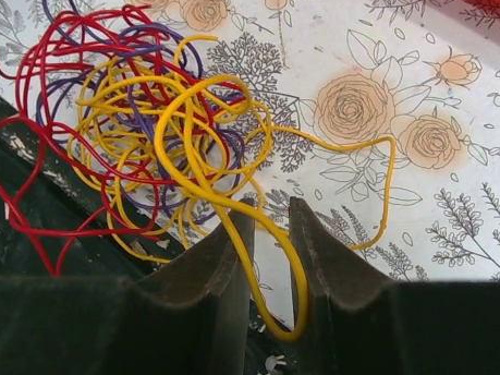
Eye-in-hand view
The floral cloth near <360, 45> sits 12 centimetres from the gripper's fingertips.
